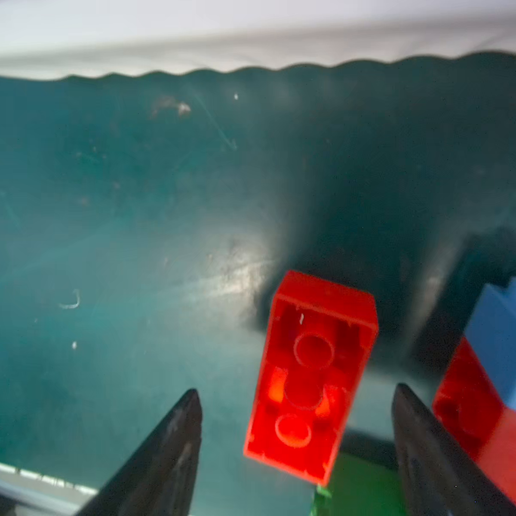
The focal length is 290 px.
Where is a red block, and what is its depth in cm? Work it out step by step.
Location: (321, 334)
Endpoints: (262, 362), (355, 393)
Size in the image = √((355 - 262)² + (393 - 362)²) = 98 px
Real size ≈ 3.2 cm
Distance = focal length · real size / size in the image = 290 · 3.2 / 98 = 9.5 cm
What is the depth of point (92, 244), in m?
0.128
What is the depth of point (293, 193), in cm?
10.3
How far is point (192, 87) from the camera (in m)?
0.102
